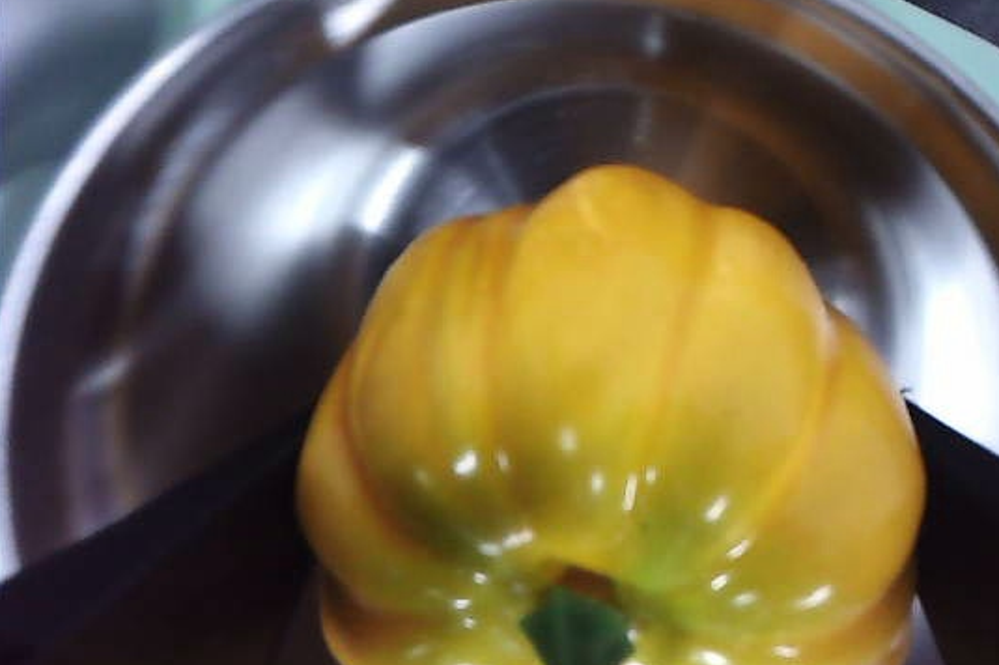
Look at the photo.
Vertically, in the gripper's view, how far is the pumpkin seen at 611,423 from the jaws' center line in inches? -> up 1.1
